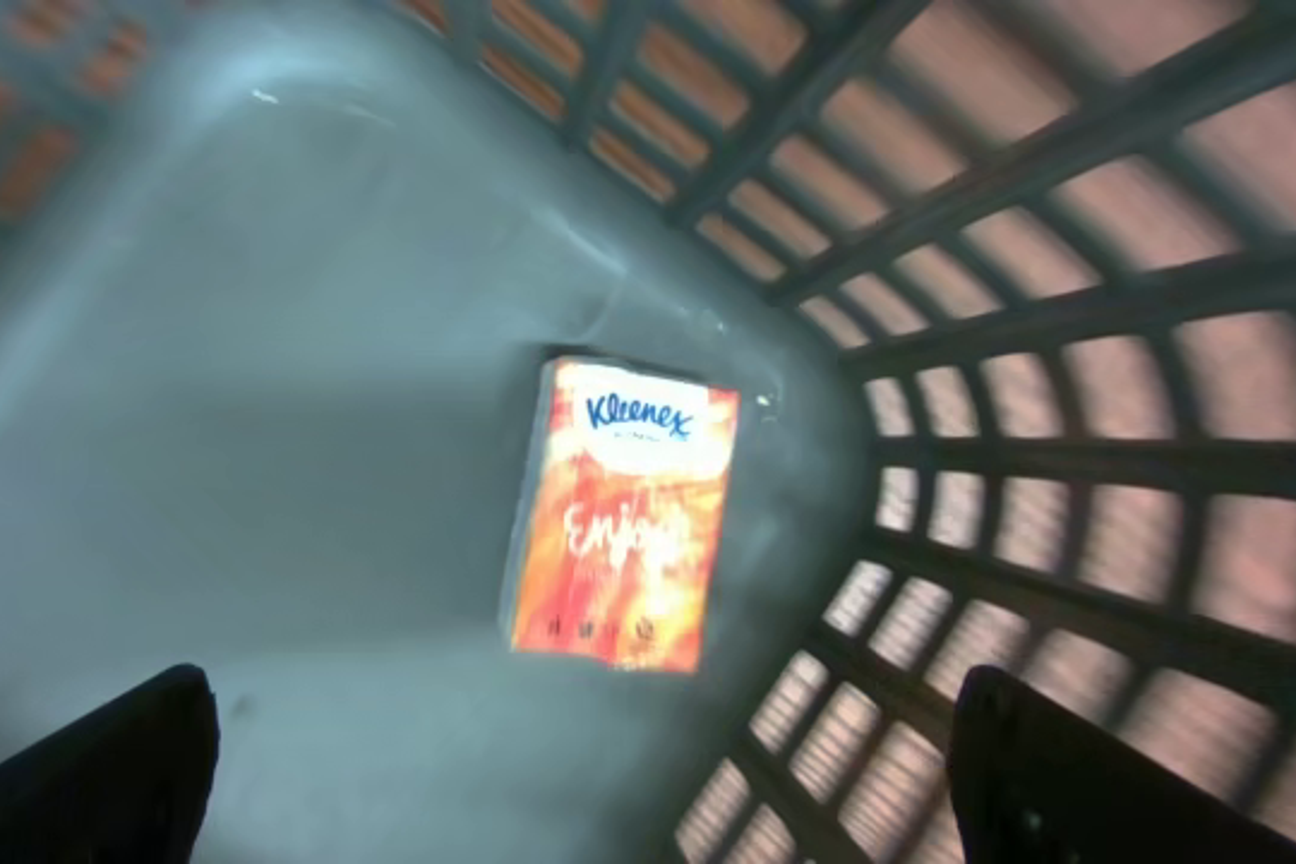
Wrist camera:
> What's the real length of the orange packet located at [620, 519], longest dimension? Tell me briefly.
7.4 cm.
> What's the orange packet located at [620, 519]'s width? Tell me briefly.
About 5.1 cm.
